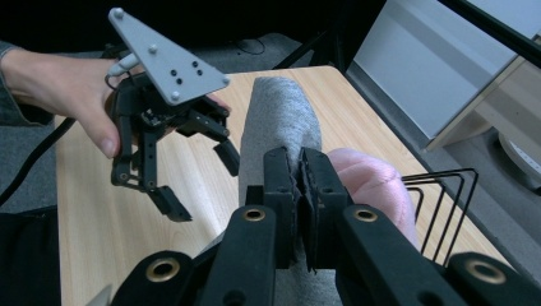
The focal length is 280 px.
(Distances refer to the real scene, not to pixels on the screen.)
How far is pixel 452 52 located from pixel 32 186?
1.81 meters

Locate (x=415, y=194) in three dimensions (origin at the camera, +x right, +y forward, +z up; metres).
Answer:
(0.261, 0.495, -0.075)

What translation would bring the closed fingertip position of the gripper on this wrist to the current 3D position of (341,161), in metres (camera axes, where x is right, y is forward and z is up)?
(0.058, 0.146, -0.001)

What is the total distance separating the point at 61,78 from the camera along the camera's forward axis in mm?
239

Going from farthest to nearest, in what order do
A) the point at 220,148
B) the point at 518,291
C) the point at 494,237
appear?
1. the point at 494,237
2. the point at 220,148
3. the point at 518,291

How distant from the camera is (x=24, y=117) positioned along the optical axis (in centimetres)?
26.3

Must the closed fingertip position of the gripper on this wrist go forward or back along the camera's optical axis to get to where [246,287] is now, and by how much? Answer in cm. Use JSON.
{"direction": "back", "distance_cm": 6.5}

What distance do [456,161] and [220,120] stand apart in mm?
1631

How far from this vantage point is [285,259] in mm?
76

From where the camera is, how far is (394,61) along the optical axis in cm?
154.3

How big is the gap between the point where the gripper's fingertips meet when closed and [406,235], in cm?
15.9

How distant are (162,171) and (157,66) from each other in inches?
9.78

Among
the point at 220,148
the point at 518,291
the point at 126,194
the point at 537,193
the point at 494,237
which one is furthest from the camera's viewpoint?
the point at 537,193

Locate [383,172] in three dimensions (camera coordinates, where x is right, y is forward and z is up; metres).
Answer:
(0.092, 0.224, -0.016)

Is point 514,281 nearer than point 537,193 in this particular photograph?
Yes

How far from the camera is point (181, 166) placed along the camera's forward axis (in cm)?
42.2

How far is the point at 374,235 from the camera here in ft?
0.20

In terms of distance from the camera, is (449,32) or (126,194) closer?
(126,194)

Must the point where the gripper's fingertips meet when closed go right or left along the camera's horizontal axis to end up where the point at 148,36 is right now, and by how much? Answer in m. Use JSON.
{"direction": "left", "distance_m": 0.092}

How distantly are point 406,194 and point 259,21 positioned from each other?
165.3 centimetres

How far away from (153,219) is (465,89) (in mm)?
1442

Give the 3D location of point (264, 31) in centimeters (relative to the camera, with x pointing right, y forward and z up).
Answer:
(-3.2, 172.7, 76.0)

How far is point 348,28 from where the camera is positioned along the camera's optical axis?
146.8 centimetres

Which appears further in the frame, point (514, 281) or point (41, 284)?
point (41, 284)

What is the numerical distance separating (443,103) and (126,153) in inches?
60.19

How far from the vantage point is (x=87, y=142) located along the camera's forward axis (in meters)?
0.41

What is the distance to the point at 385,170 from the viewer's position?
0.23m
